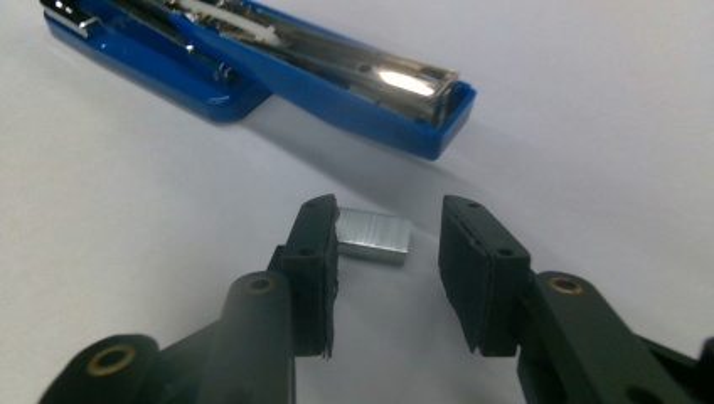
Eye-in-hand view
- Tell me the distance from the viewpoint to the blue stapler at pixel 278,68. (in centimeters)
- ~11.8 centimeters.
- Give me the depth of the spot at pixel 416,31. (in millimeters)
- ~181 millimeters.
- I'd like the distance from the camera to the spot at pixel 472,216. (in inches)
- ~3.1 inches.
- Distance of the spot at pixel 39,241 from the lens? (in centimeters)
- ~12.1 centimeters.
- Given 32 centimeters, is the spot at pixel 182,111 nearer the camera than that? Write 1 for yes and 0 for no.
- 1
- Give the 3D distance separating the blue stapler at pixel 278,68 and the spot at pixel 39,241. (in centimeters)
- ~9.8 centimeters.
